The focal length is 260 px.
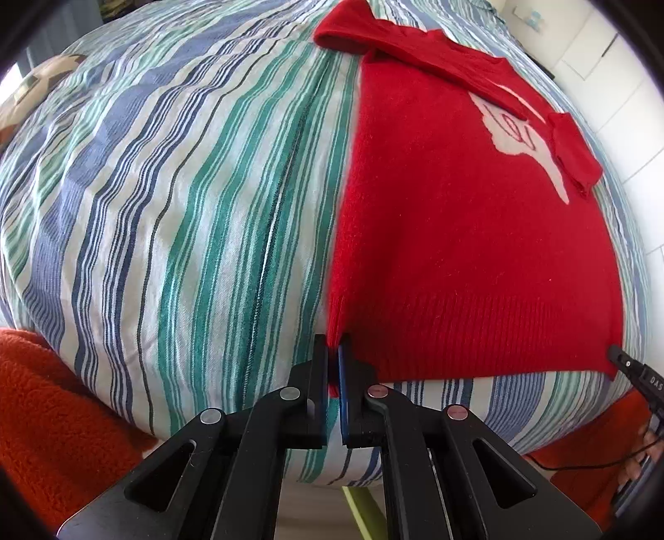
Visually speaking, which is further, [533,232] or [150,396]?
[533,232]

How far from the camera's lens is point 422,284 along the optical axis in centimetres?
12.0

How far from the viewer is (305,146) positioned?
13.7 centimetres

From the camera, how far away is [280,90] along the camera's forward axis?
5.94 inches

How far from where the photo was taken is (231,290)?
11.1 cm

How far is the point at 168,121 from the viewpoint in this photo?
5.14 inches

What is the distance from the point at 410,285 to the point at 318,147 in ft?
0.310

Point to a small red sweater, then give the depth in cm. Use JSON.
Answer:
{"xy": [465, 233], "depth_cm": 13.3}

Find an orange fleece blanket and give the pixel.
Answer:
(46, 411)

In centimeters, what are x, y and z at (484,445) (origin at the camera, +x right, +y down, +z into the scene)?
(4.2, 4.6, 4.8)

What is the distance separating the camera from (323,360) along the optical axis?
0.091 m

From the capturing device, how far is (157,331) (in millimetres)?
104

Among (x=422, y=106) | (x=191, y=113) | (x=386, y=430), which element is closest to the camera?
(x=386, y=430)

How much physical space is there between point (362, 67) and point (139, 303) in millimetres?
257

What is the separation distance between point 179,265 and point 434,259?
12.8 centimetres

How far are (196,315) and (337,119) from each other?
0.477 feet

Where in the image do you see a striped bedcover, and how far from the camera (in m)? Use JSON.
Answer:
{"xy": [187, 200], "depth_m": 0.117}

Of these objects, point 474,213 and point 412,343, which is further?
point 474,213

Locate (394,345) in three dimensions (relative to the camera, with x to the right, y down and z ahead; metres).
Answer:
(0.030, 0.032, 0.113)

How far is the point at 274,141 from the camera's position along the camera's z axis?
0.443 ft
